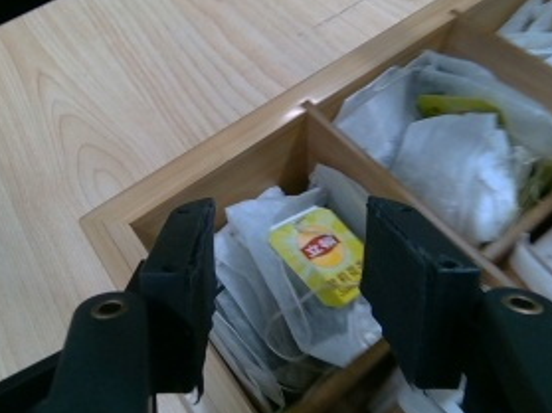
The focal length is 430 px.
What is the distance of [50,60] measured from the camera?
0.894 ft

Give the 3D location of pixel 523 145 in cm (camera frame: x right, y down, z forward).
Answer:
(7.8, -1.9, 13.9)

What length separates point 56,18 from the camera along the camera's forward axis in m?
0.294

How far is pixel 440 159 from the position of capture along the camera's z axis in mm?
138

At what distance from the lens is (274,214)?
13.5 cm

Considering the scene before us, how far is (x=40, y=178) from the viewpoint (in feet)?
0.737

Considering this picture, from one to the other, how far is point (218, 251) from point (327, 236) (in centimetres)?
3.6

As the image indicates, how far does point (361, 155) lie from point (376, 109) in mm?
32

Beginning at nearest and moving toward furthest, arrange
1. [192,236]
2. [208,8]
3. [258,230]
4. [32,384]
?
[32,384], [192,236], [258,230], [208,8]

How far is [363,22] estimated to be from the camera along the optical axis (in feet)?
0.887

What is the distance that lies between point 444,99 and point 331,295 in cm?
8.3

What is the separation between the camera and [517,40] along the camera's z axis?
0.174m

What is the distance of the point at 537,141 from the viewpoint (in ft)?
0.447

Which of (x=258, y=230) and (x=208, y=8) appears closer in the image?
(x=258, y=230)

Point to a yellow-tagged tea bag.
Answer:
[315,255]

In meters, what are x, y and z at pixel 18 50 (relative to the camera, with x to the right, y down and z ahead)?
(-0.174, -0.106, 0.280)

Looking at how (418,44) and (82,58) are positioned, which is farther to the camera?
(82,58)
